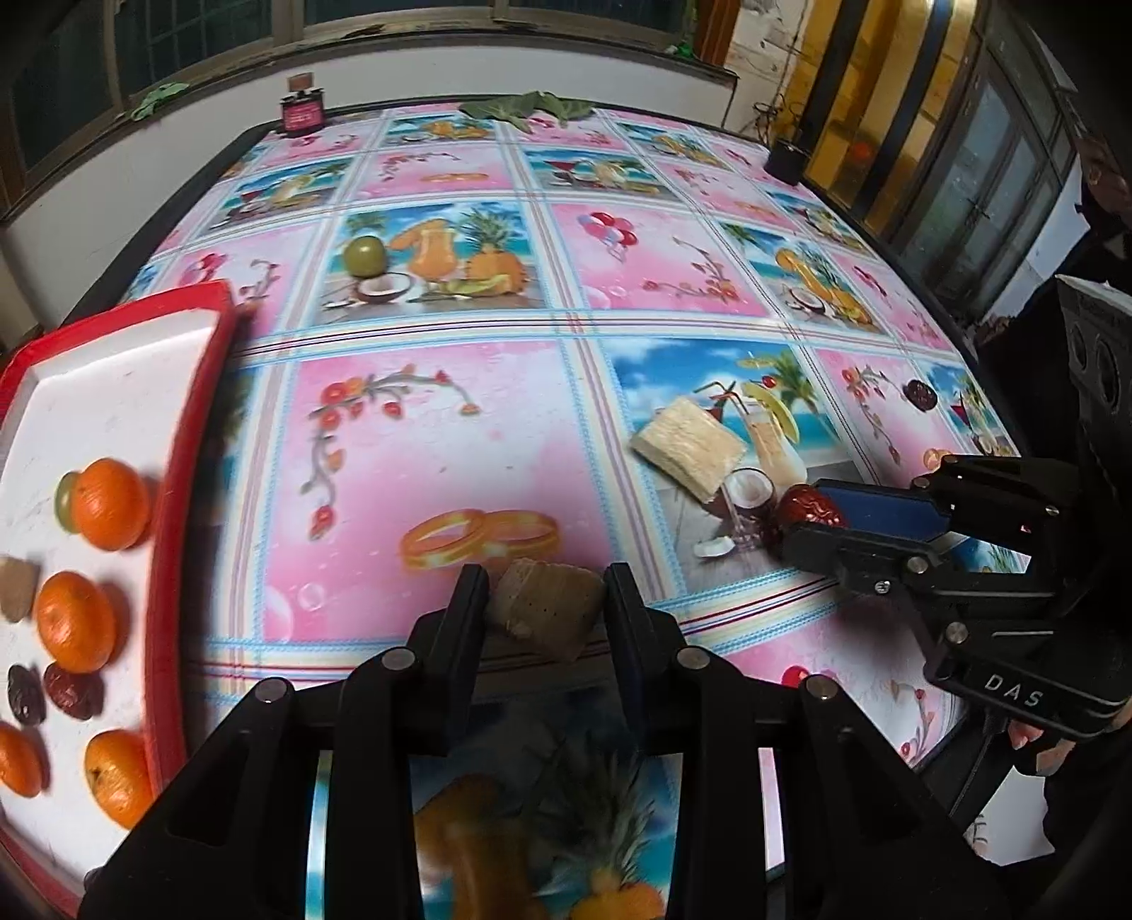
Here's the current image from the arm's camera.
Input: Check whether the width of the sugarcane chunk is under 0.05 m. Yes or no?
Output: yes
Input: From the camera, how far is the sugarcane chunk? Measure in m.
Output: 0.105 m
